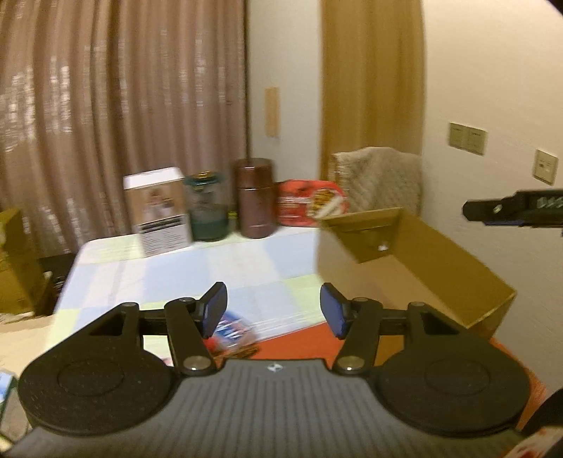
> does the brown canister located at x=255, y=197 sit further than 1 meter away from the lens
no
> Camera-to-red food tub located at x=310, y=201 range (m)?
0.725
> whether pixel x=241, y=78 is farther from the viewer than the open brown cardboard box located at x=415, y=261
yes
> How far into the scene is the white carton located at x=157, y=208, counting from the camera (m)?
0.568
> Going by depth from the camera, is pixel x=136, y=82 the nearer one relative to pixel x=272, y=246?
no
